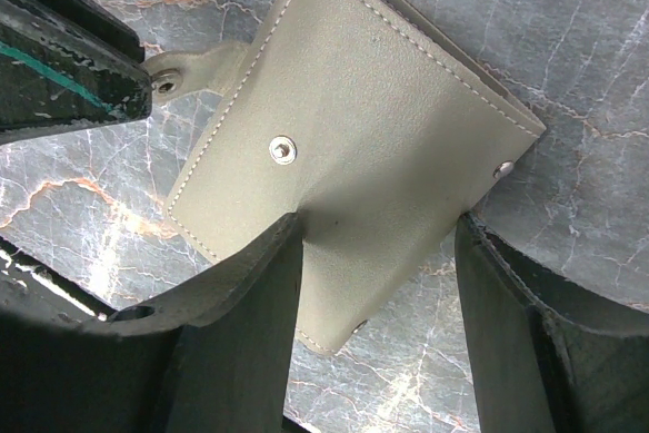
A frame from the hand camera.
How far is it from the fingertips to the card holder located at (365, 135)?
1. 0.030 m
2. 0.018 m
1. 0.030 m
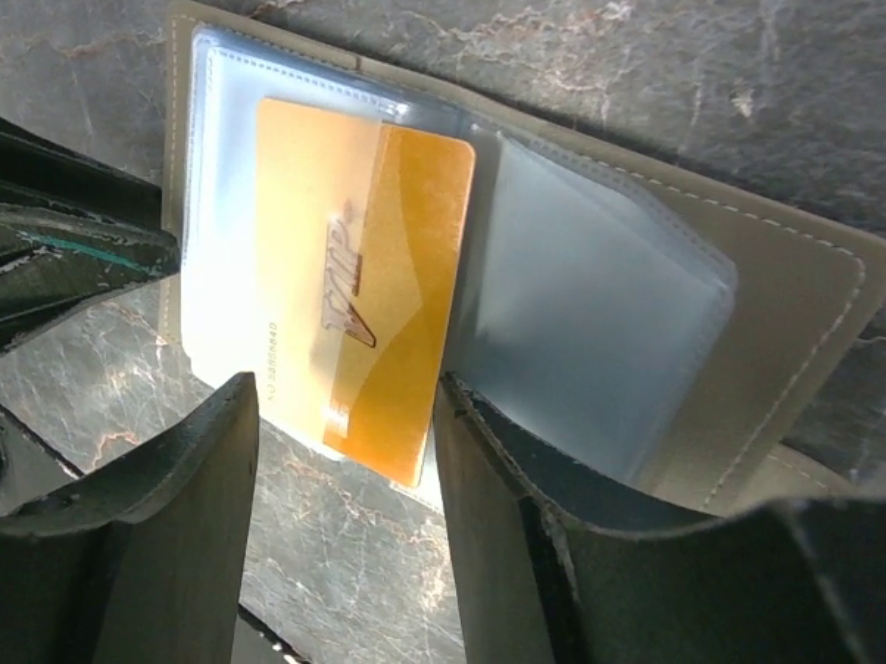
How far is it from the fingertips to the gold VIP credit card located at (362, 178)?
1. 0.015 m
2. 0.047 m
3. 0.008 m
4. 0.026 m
2. 0.047 m
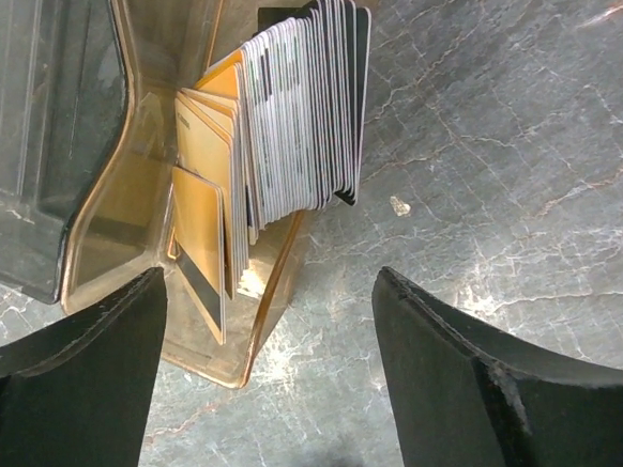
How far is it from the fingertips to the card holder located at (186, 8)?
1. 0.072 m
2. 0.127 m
2. 0.127 m
